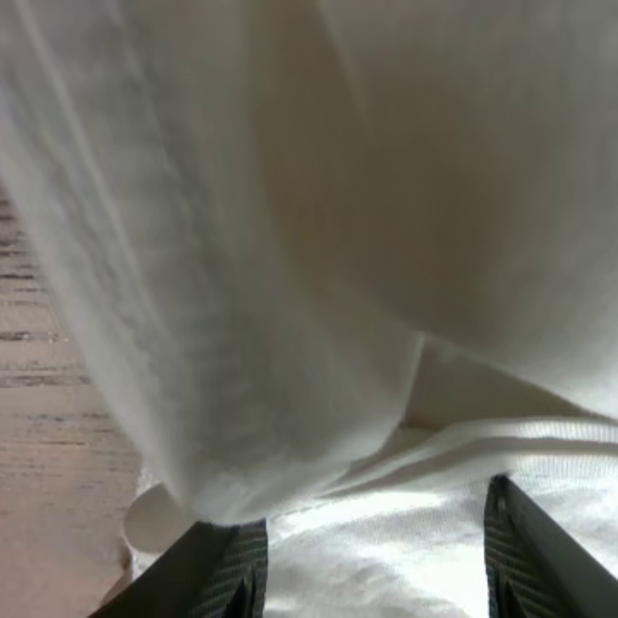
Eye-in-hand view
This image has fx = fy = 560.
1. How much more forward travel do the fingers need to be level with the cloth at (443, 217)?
Approximately 0.6 cm
